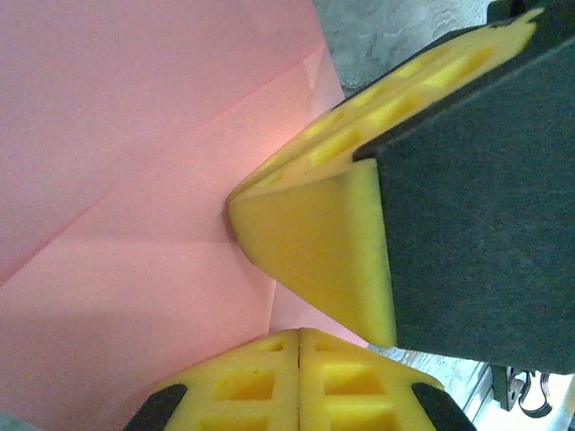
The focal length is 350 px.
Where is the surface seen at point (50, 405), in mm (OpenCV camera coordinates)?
(-44, 34, 63)

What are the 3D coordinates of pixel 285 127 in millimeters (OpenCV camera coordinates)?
(-2, -22, 87)

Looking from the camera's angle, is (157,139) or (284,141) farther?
(284,141)

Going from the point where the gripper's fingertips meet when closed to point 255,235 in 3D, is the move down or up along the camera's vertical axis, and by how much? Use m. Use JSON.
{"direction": "up", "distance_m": 0.031}

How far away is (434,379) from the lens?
0.209ft

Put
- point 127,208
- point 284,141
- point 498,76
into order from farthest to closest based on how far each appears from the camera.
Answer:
point 284,141
point 127,208
point 498,76

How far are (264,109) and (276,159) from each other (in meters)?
0.012

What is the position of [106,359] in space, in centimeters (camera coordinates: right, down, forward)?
(-3.6, 2.8, 6.9)

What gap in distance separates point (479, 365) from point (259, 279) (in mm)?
209

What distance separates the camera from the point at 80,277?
0.206 ft

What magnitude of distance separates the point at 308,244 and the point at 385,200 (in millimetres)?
17

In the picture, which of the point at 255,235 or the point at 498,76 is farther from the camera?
the point at 255,235

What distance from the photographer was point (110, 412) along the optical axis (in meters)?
0.071

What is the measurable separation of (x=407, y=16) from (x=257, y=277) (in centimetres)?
9.2

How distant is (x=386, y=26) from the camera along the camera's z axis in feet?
0.342

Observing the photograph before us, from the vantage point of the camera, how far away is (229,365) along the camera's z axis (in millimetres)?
70

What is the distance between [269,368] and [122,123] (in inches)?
2.12

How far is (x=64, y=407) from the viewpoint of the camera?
0.065 meters

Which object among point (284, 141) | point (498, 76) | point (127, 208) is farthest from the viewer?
point (284, 141)

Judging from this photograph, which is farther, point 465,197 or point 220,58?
point 220,58

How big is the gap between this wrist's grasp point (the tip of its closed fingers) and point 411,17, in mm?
106

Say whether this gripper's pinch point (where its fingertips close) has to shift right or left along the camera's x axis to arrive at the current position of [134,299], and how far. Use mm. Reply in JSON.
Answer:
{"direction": "left", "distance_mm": 33}

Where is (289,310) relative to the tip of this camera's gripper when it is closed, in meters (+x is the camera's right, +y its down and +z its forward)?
(-0.002, -0.008, 0.007)

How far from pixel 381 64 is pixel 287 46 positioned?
37 millimetres

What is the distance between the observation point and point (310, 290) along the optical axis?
0.219ft

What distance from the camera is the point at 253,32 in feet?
0.249

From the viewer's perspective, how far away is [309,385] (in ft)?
0.205
